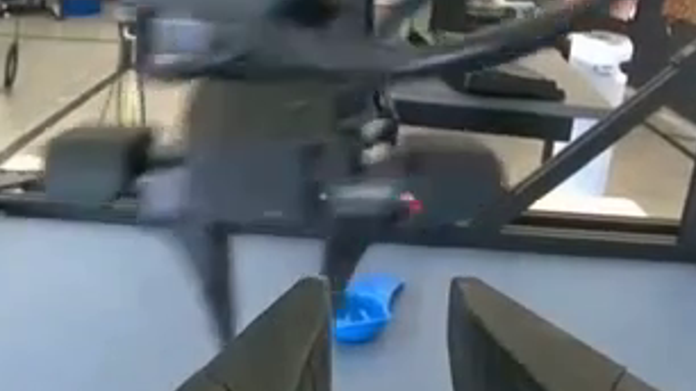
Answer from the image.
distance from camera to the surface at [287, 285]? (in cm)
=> It's roughly 61.6 cm from the lens.
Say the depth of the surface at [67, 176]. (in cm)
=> Estimated at 28.3 cm.
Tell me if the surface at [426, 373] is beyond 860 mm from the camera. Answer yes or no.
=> No
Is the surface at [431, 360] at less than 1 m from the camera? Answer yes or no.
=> Yes
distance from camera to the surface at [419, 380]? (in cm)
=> About 50.6 cm.
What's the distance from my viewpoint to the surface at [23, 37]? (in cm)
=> Roughly 510.7 cm from the viewpoint.
